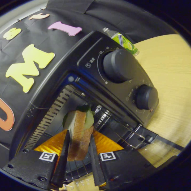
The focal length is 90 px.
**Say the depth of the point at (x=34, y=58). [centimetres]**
44.2 cm

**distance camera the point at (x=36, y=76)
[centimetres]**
44.5 cm

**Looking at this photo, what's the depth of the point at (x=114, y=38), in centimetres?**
26.6 cm

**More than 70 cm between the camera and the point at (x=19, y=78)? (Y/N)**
N

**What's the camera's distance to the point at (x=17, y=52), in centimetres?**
39.3 cm

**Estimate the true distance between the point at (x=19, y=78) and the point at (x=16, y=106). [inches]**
9.0 in

